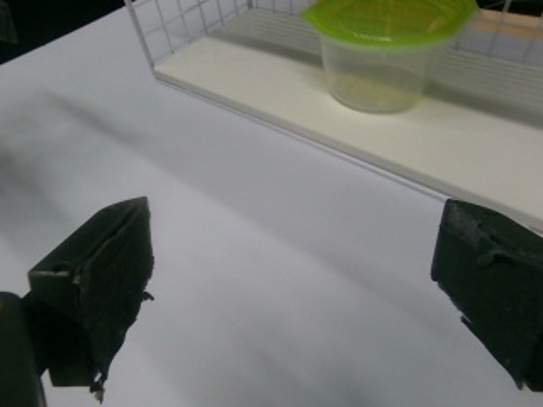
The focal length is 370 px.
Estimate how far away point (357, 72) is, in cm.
25.1
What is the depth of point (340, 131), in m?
0.268
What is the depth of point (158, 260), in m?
0.230
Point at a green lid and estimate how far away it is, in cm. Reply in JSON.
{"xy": [382, 22], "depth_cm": 24.2}
